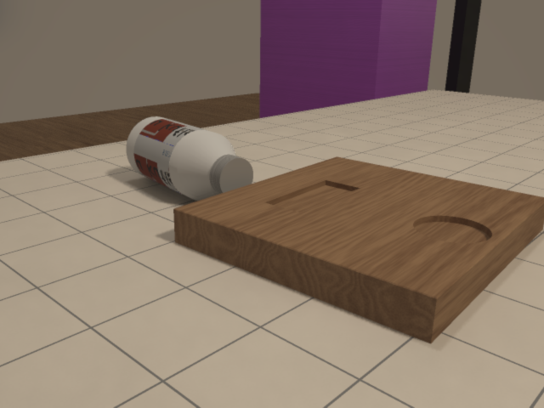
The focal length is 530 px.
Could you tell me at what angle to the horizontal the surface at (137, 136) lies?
Around 57 deg.
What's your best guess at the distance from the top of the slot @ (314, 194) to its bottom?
Around 4 mm.
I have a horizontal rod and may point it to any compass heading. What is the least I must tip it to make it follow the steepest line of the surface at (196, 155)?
Around 55 deg.
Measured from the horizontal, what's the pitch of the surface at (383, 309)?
Around 90 deg.
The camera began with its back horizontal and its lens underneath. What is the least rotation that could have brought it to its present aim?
Around 71 deg.
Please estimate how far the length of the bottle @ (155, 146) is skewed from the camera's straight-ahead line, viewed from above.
Around 40 deg.
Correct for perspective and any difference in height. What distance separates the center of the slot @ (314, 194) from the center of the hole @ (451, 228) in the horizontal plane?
Around 95 mm.
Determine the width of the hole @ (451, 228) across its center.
Around 43 mm.
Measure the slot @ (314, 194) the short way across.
Around 29 mm.
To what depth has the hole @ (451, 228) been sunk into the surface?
Around 4 mm.
